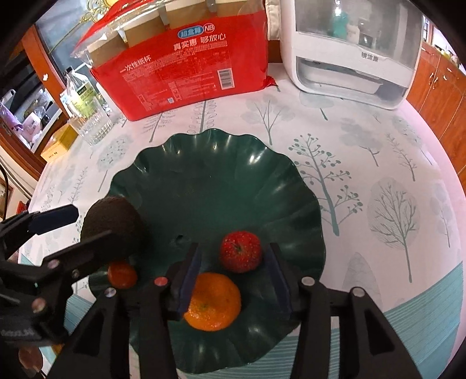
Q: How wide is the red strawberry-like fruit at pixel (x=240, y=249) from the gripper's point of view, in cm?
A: Probably around 3.1 centimetres.
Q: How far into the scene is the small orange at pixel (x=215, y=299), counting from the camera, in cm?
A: Maybe 10.3 centimetres.
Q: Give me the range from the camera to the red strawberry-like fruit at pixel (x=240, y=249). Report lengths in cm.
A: I'd estimate 12.5 centimetres.
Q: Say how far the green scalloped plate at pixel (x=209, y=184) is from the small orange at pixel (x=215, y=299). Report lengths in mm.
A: It's about 112 millimetres.
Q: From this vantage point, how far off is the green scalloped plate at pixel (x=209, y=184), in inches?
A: The camera is 7.1 inches from the green scalloped plate at pixel (x=209, y=184).
